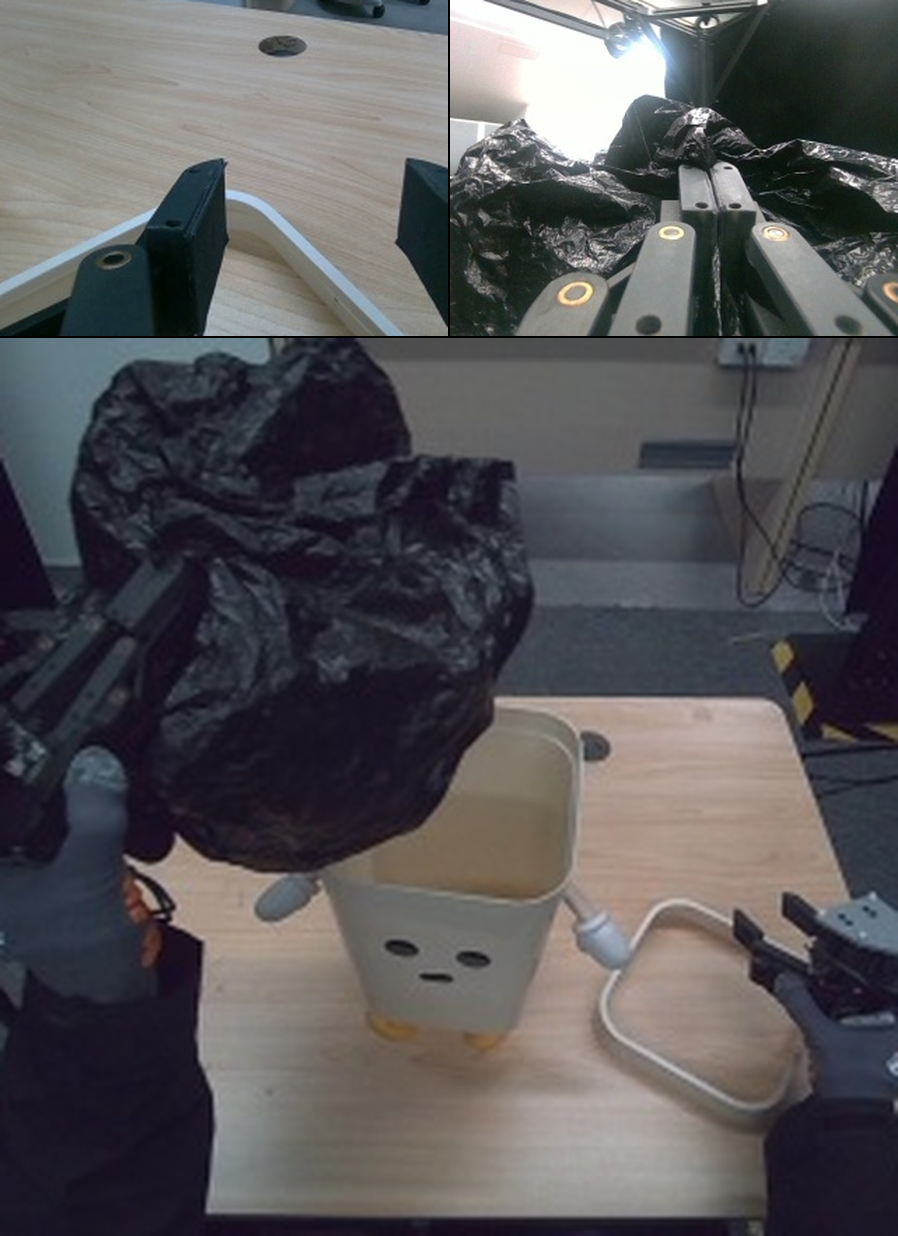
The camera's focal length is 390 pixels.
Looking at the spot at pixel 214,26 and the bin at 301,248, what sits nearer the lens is the bin at 301,248.
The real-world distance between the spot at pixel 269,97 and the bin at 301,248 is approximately 6.8 in.
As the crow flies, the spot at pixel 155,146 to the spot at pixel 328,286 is 6.6 in.
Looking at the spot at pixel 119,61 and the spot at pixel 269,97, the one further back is the spot at pixel 119,61.
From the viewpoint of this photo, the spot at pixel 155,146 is 11.5 in away.
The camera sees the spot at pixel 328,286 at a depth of 6.9 in.
